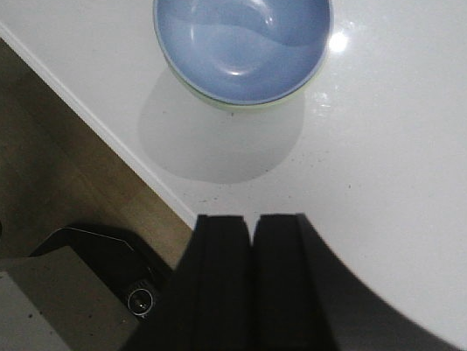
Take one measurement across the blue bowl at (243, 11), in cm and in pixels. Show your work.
Real size ≈ 13.5 cm
Edge pixels: (154, 17), (331, 17)
Apparent size = 331 - 154 = 177 px
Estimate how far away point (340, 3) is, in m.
0.418
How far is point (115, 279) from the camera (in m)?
0.926
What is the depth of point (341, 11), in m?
0.414
